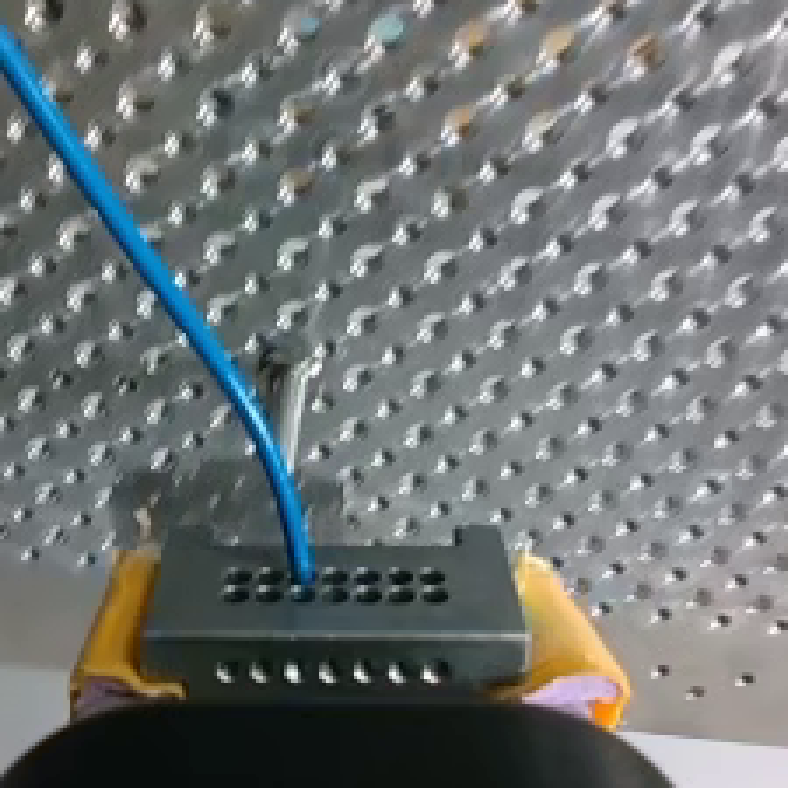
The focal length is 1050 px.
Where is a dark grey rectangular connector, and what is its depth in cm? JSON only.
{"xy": [404, 625], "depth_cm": 11.0}
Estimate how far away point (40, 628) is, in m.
0.403
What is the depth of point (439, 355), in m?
0.307
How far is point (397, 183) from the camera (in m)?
0.273
